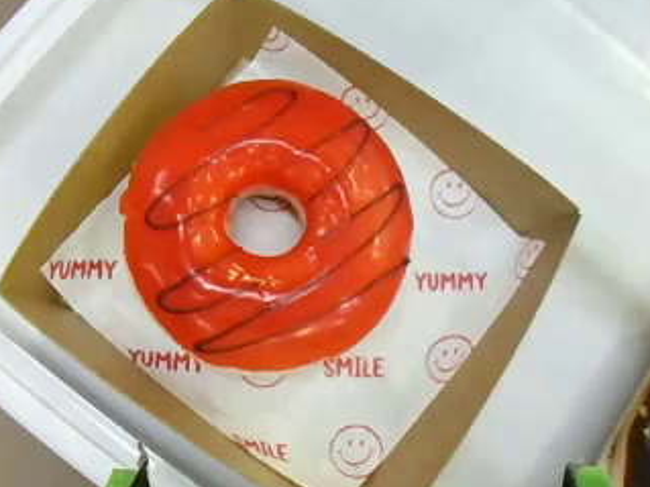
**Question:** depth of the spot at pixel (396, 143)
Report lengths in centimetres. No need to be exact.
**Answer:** It's about 25 centimetres away.

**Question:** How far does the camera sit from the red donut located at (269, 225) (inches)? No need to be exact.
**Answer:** Looks like 10 inches.

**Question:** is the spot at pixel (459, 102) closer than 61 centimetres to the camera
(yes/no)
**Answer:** Yes

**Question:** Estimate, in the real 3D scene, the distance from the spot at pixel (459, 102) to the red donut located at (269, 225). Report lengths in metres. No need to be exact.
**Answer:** Roughly 0.09 metres.

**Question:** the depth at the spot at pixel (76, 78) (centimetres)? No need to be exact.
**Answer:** The spot at pixel (76, 78) sits about 25 centimetres away.

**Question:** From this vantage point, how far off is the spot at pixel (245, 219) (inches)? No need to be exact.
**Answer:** The spot at pixel (245, 219) sits about 10 inches away.

